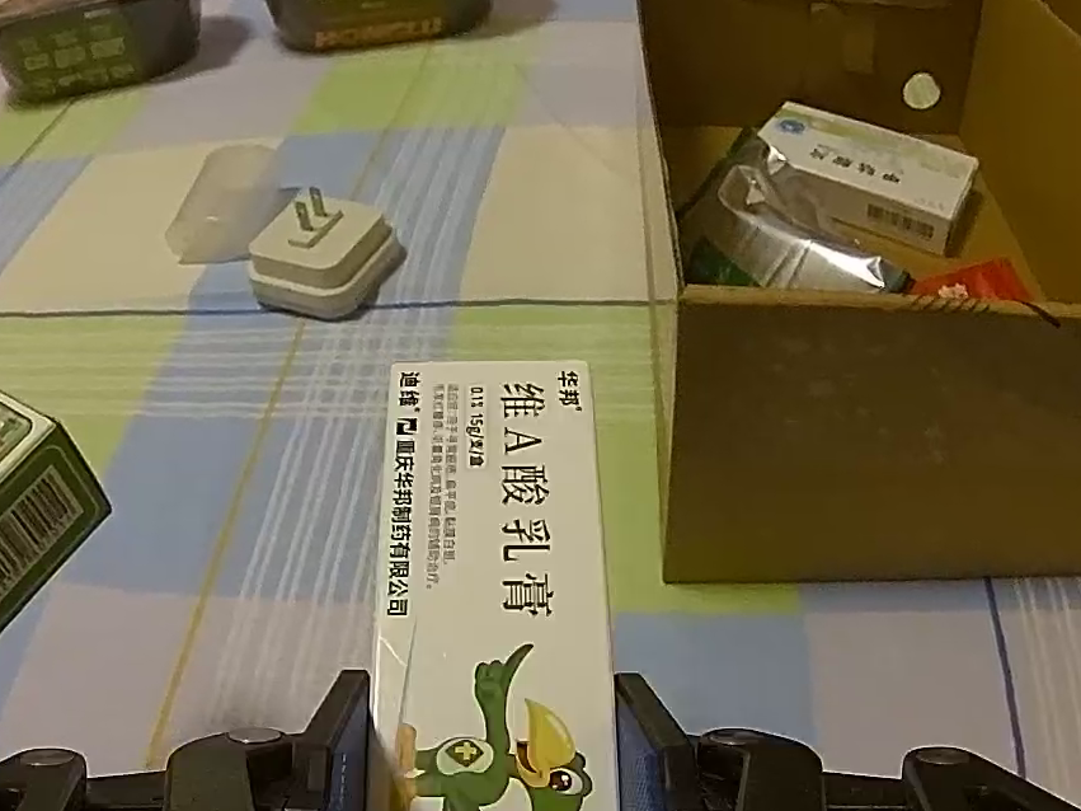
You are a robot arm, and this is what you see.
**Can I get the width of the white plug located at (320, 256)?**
70 mm

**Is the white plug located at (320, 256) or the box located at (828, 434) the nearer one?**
The box

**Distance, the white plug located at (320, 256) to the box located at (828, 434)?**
268 mm

